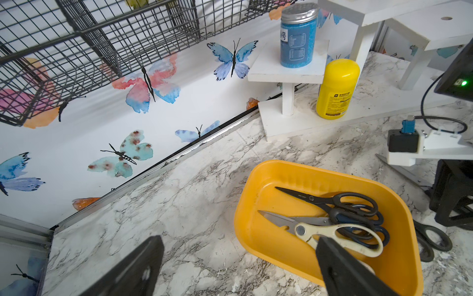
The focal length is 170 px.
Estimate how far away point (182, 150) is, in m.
0.48
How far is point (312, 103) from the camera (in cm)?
48.3
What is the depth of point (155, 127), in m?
0.43
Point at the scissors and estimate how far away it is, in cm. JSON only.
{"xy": [303, 229], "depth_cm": 29.5}
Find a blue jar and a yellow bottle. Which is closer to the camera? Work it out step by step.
Blue jar: at (299, 14), depth ≈ 27.9 cm
Yellow bottle: at (342, 69), depth ≈ 35.6 cm
Depths: 27.9 < 35.6
Answer: blue jar
